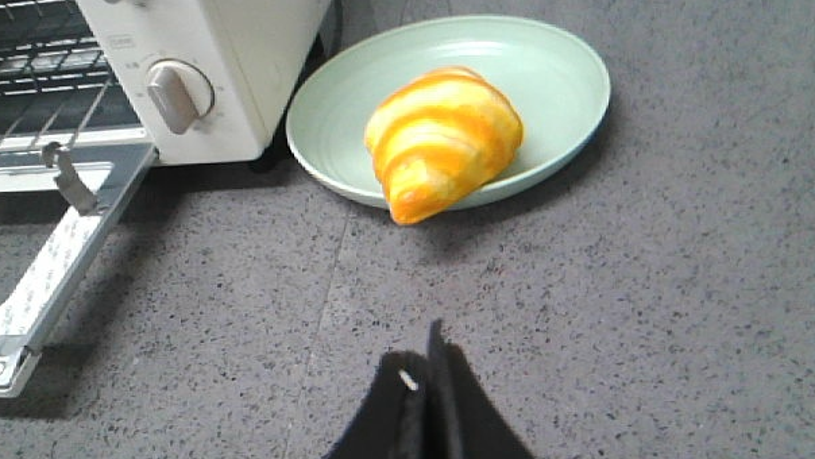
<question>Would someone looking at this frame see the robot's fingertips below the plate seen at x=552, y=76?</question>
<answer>Yes</answer>
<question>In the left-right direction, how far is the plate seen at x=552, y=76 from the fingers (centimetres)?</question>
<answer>Right by 8.6cm</answer>
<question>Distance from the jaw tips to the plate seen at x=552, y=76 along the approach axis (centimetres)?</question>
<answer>33.8cm</answer>
